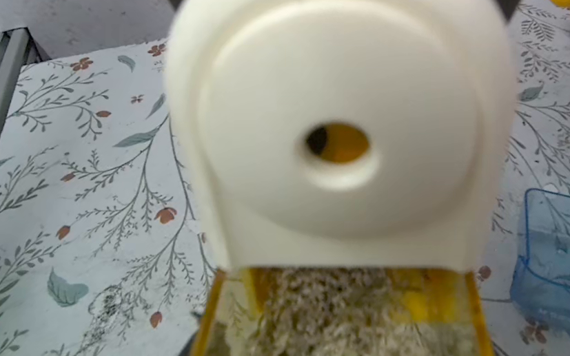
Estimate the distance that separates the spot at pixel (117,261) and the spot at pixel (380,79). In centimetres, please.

24.7 cm

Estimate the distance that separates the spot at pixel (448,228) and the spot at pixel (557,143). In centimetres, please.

28.3 cm

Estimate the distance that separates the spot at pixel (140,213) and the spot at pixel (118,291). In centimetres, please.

4.8 cm

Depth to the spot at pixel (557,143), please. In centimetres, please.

29.7 cm

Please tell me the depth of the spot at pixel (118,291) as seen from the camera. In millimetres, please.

260 mm

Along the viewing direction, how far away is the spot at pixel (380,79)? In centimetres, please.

5.1 cm

